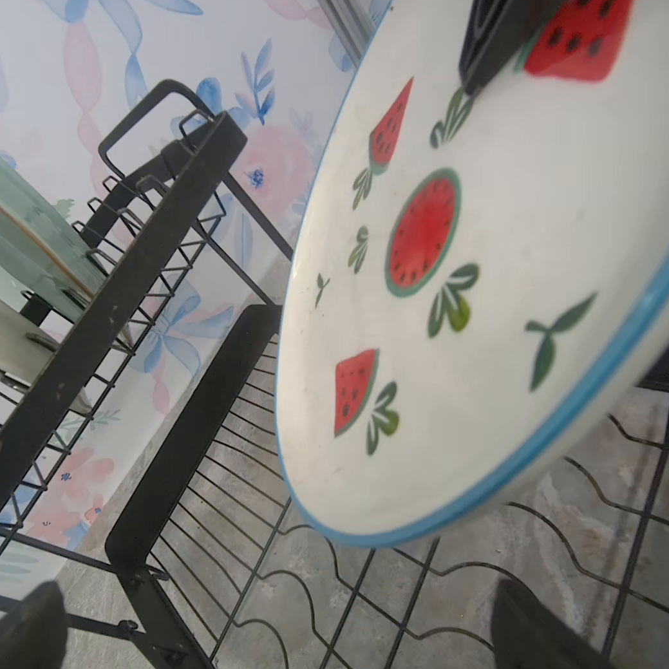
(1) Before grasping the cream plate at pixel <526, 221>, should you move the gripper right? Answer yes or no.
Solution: yes
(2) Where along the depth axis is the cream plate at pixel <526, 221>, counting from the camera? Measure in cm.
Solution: ~9.5 centimeters
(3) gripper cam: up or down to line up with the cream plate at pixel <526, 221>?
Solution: up
